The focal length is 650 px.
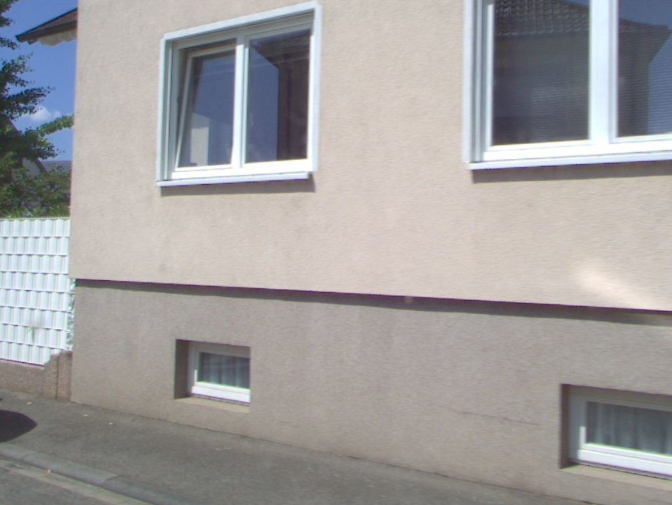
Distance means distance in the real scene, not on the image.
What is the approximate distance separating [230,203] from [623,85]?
3.33 m

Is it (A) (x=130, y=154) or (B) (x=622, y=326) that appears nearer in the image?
(B) (x=622, y=326)

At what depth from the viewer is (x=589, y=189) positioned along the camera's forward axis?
4.17 m

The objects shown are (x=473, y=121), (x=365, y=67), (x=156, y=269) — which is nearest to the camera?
(x=473, y=121)

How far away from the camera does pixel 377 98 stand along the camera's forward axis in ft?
16.6

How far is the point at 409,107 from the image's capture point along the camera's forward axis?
4901 millimetres

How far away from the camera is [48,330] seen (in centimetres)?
760

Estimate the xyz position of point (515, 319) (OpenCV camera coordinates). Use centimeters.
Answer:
(124, 45, 446)

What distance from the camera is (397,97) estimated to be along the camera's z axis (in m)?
4.96

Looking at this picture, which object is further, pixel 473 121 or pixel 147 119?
pixel 147 119

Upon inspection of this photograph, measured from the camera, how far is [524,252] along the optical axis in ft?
14.4

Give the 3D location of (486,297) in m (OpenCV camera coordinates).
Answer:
(1.05, 0.30, 4.54)

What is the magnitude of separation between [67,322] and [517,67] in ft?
17.9

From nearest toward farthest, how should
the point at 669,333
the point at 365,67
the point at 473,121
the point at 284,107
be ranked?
the point at 669,333
the point at 473,121
the point at 365,67
the point at 284,107

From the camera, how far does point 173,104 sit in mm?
6414

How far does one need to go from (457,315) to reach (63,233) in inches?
194

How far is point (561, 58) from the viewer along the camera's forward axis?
4679 millimetres

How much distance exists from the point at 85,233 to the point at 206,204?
1712 millimetres

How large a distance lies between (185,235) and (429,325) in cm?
255

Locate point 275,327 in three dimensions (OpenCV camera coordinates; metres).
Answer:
(-0.51, 0.61, 5.59)

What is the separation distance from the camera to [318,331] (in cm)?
534

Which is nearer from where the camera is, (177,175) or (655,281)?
(655,281)

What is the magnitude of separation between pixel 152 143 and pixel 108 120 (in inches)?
28.7
